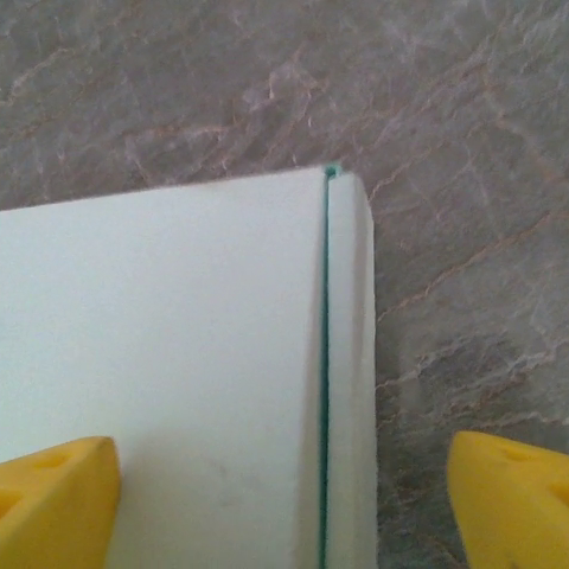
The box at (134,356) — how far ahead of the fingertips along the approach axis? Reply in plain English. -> The fingertips would draw level with the box at (134,356) after a forward move of 2.1 centimetres.
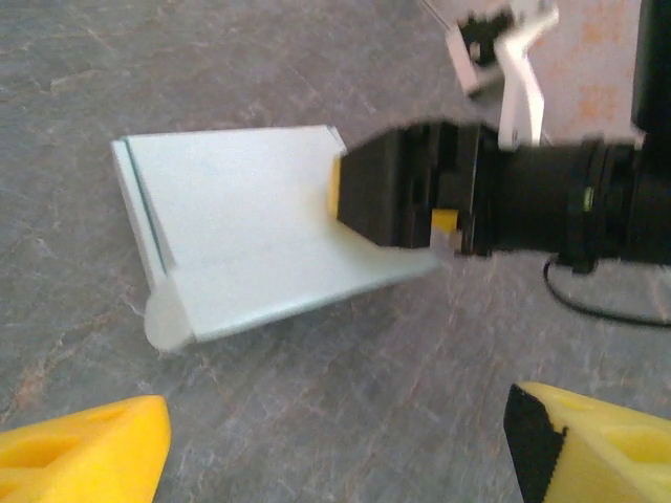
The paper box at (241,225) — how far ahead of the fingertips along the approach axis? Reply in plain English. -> The fingertips would draw level with the paper box at (241,225) after a forward move of 14.2 centimetres.
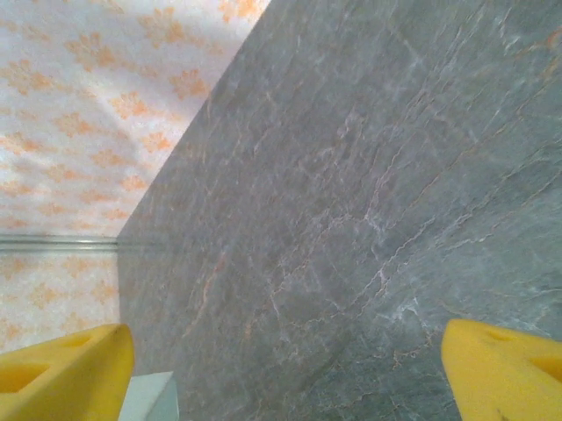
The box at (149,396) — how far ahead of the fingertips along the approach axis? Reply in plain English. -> The fingertips would draw level with the box at (149,396) after a forward move of 9.1 centimetres.
